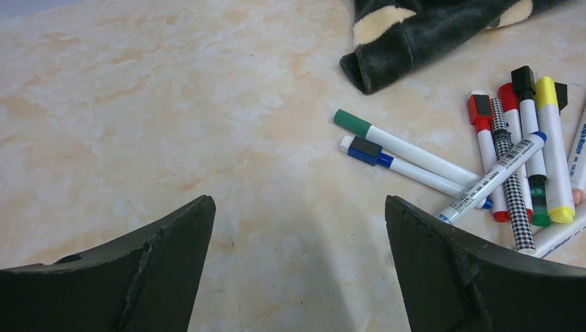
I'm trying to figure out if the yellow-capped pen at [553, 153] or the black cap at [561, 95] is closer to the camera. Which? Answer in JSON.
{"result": "yellow-capped pen"}

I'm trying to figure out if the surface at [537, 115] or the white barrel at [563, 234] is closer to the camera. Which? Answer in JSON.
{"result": "white barrel at [563, 234]"}

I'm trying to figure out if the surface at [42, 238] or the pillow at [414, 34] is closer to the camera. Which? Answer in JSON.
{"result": "surface at [42, 238]"}

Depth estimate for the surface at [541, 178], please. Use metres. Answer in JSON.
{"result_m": 0.199}

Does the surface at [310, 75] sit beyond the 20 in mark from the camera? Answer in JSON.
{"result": false}

